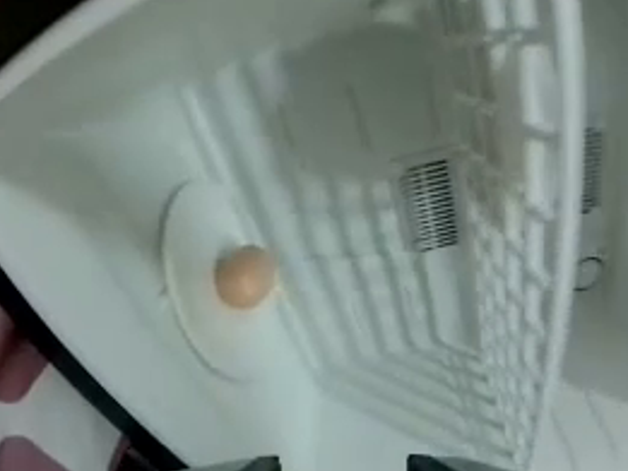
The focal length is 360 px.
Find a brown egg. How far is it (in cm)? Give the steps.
Position in the image: (244, 279)
Endpoints: (245, 246), (245, 311)
Size in the image = 311 - 246 = 65 px
Real size ~ 4.9 cm
Distance = focal length * real size / size in the image = 360 * 4.9 / 65 = 27.1 cm
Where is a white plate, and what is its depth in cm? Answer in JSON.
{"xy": [188, 308], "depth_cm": 22.5}
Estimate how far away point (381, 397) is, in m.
0.39
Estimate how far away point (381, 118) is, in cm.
27.5
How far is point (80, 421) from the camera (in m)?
0.18
